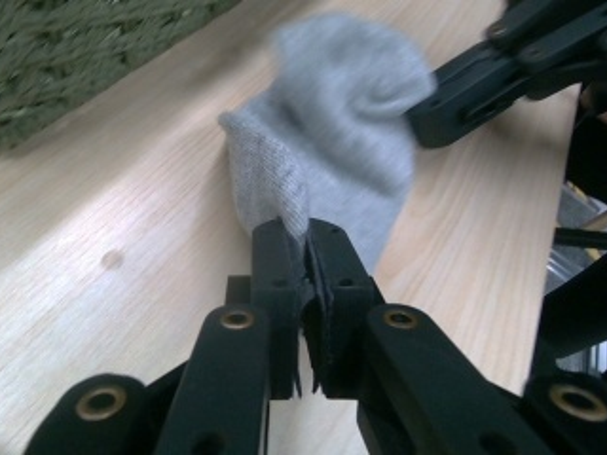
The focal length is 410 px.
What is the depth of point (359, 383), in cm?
7.4
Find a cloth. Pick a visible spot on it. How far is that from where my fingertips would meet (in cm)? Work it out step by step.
Where the fingertips would meet: at (292, 254), depth ≈ 11.4 cm
Cloth: at (321, 143), depth ≈ 16.3 cm
Forward = object depth - fingertip depth = 16.3 - 11.4 = 4.9 cm
Right of the fingertips ≈ 1.6 cm
Down from the fingertips ≈ -4.1 cm
Distance = √(forward² + right² + down²) = √(4.9² + 1.6² + (-4.1)²) = 6.6 cm
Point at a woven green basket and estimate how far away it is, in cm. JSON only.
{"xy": [0, 61], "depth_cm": 10.4}
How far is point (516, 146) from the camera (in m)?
0.235
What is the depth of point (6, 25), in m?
0.100
